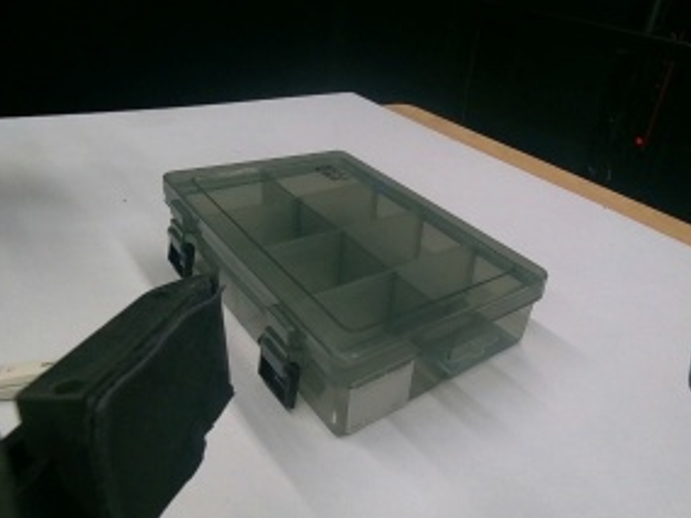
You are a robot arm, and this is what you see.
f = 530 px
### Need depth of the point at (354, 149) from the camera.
540 millimeters

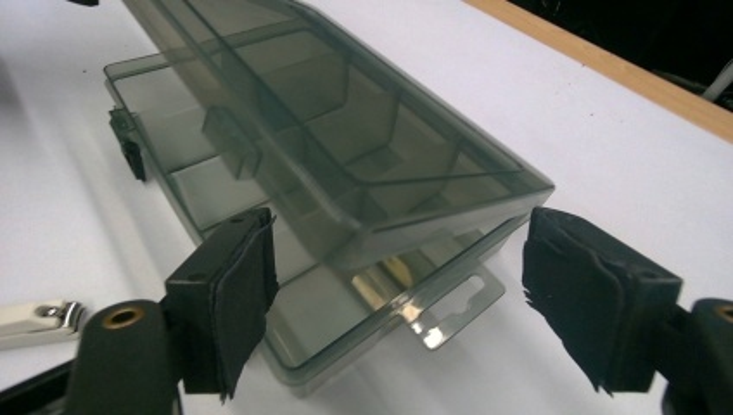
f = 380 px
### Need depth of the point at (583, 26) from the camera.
1581 millimeters

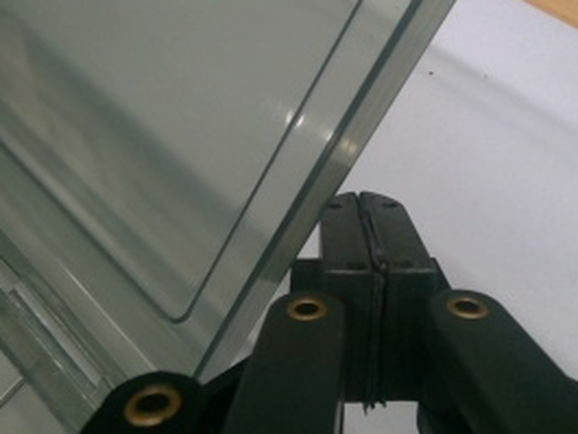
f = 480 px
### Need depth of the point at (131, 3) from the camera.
162 millimeters

